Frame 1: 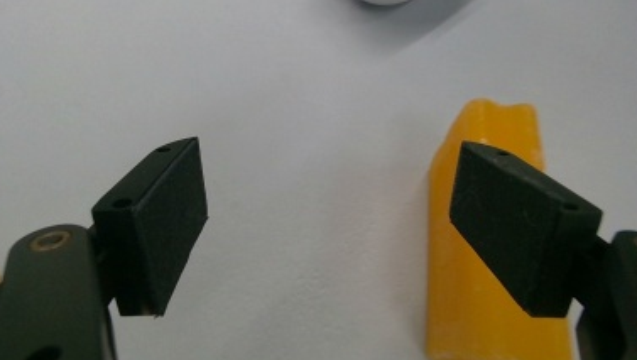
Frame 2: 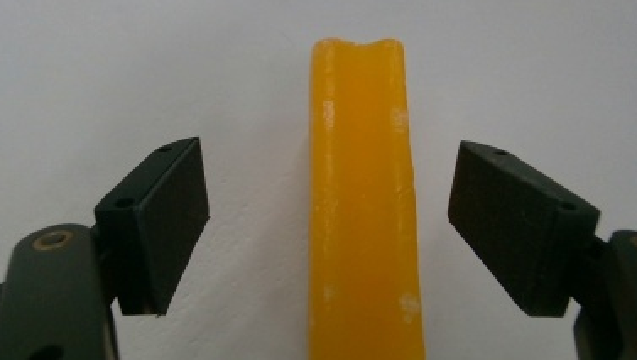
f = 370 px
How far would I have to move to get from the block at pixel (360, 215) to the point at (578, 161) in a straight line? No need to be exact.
Measured point to point, the block at pixel (360, 215) and the point at (578, 161) are 140 millimetres apart.
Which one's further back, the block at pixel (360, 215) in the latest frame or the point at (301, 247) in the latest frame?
Checking the block at pixel (360, 215) in the latest frame against the point at (301, 247) in the latest frame, the farther from the camera turns out to be the point at (301, 247) in the latest frame.
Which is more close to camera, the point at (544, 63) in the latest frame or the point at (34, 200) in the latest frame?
Of the point at (544, 63) in the latest frame and the point at (34, 200) in the latest frame, the one in front from the camera's view is the point at (34, 200) in the latest frame.
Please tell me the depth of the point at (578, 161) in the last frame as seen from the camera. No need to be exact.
The camera sees the point at (578, 161) in the last frame at a depth of 181 millimetres.
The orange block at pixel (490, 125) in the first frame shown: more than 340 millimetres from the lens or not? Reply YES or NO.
NO
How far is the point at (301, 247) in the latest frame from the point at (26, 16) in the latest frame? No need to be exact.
The Euclidean distance from the point at (301, 247) in the latest frame to the point at (26, 16) in the latest frame measures 193 millimetres.
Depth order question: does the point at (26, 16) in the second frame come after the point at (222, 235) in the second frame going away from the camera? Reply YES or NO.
YES
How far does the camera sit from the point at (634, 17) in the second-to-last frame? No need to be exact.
The image puts the point at (634, 17) in the second-to-last frame at a depth of 287 millimetres.
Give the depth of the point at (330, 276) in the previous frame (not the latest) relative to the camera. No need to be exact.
The point at (330, 276) in the previous frame (not the latest) is at a depth of 194 millimetres.
